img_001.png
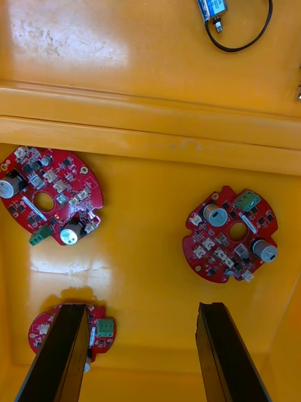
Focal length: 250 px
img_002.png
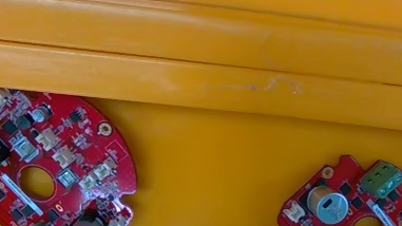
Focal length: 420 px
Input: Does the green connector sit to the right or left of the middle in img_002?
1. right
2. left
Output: 1
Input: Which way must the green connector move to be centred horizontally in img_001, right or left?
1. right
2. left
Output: 2
